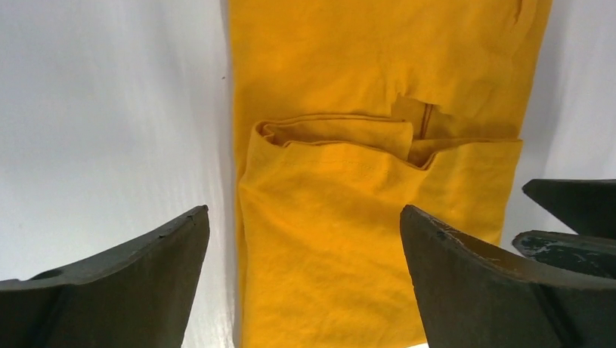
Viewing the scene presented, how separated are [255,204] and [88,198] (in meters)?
0.09

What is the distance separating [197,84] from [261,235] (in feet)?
0.32

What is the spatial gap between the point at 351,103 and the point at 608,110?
0.28 metres

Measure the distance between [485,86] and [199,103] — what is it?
0.19 meters

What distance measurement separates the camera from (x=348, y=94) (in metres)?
0.20

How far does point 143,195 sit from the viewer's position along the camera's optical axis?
0.621 ft

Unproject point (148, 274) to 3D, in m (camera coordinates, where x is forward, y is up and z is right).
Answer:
(0.092, -0.029, -0.045)

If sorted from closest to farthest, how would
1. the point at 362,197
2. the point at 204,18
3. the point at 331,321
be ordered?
1. the point at 204,18
2. the point at 362,197
3. the point at 331,321

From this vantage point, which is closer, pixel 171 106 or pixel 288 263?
pixel 171 106

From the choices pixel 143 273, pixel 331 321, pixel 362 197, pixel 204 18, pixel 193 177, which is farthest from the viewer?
pixel 331 321

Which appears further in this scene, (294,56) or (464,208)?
(464,208)

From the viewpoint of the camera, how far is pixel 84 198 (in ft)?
0.59

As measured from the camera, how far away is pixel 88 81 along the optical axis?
0.16 metres

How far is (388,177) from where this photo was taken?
0.715ft

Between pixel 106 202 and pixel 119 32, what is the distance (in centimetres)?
9.2

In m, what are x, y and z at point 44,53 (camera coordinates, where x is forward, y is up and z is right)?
(0.154, 0.058, -0.127)

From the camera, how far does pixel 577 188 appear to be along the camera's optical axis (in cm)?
24.6

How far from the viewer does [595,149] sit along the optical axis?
0.32 metres

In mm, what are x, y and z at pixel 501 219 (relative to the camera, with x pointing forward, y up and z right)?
(272, -38, 163)

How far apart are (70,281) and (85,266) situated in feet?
0.06

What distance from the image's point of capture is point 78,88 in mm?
163

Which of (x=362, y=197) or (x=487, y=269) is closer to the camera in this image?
(x=487, y=269)

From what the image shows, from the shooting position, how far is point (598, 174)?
1.094ft
